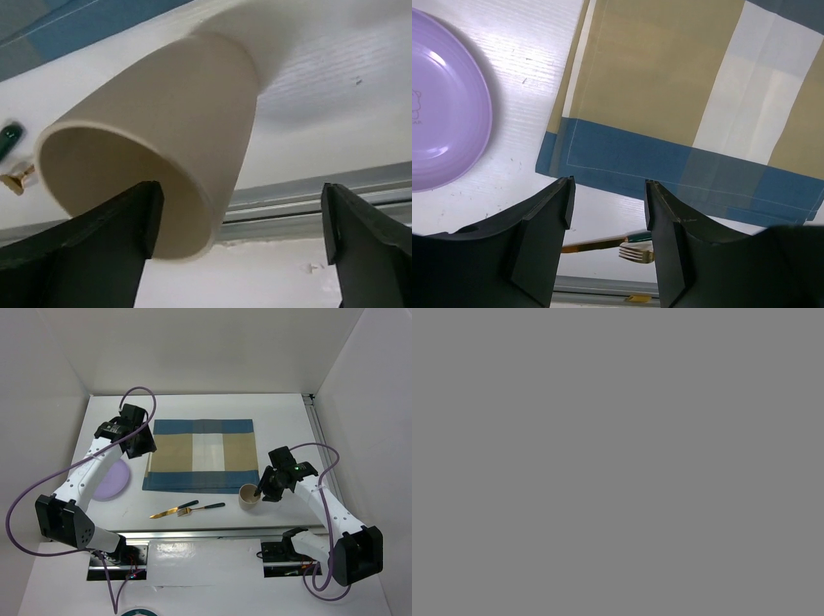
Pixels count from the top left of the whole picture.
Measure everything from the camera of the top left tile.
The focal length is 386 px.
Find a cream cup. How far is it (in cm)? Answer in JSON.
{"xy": [159, 145], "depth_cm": 12.3}
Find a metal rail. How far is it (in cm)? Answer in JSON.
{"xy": [403, 194], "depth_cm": 24.7}
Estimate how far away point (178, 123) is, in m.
0.134
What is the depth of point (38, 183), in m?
0.357
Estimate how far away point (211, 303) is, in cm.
40.0
